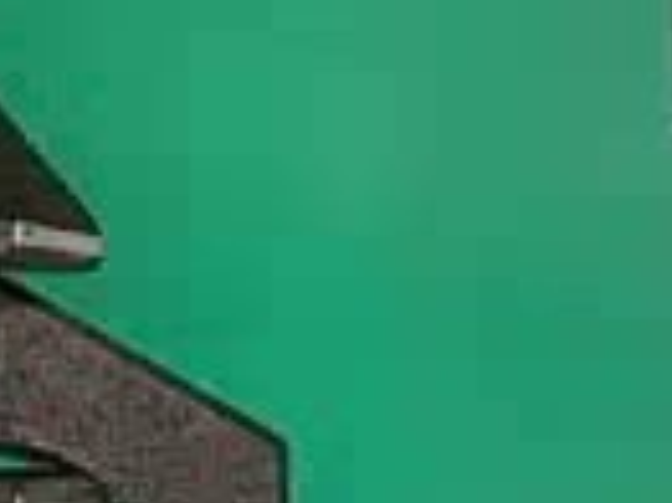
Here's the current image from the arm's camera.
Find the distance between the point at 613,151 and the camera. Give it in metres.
0.515

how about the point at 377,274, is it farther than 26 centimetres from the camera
Yes.

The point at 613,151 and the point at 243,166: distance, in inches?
9.0

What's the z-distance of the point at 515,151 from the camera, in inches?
18.0

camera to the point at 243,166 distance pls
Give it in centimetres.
35.1

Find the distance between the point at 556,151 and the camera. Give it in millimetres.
481

